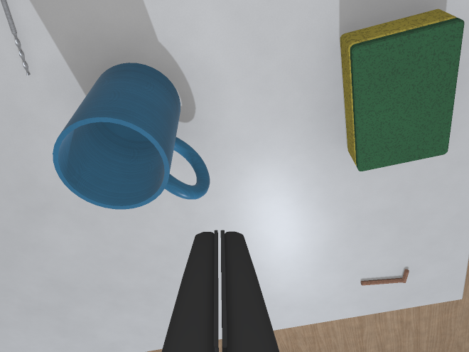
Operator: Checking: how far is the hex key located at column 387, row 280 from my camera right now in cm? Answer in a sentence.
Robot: The hex key located at column 387, row 280 sits about 40.4 cm away.
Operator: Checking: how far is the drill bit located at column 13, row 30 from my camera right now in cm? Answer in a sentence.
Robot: The drill bit located at column 13, row 30 sits about 24.0 cm away.
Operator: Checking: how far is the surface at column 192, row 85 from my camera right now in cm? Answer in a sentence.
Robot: The surface at column 192, row 85 sits about 26.7 cm away.
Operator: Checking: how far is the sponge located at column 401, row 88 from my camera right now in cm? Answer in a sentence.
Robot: The sponge located at column 401, row 88 sits about 23.8 cm away.
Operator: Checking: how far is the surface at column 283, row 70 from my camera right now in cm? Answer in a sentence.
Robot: The surface at column 283, row 70 sits about 26.0 cm away.
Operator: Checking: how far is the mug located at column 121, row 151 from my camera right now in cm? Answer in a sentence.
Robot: The mug located at column 121, row 151 sits about 27.4 cm away.
